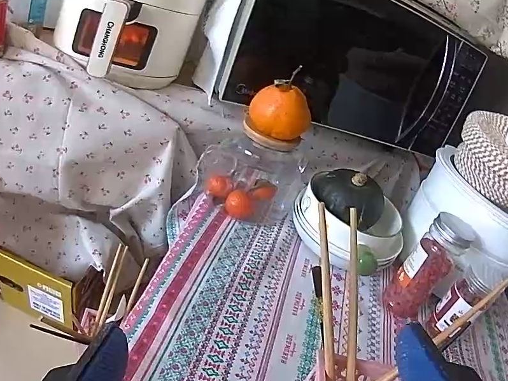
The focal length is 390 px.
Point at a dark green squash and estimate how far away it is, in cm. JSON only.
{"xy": [345, 188], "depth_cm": 53.6}
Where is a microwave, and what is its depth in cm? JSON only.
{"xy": [391, 73], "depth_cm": 60.6}
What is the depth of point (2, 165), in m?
0.53
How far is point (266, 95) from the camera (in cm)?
48.8
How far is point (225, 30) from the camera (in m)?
0.54
